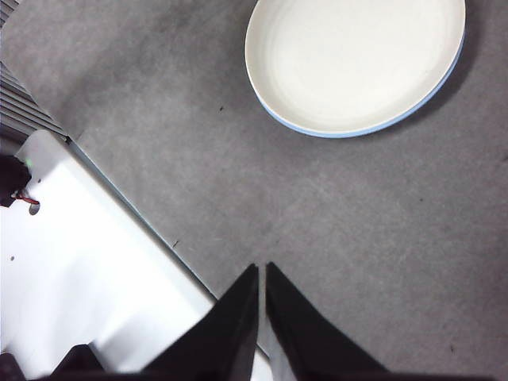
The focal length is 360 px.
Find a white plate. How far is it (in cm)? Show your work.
Pixel: (352, 55)
Edges: (246, 69), (453, 69)
Span in pixels = 453 − 246 = 207 px
Actual span ≈ 19.2 cm
Distance from the camera = focal length × actual span / span in pixels = 360 × 19.2 / 207 = 33.4 cm
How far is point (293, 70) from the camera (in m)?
0.375
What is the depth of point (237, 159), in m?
0.379
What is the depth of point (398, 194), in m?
0.309
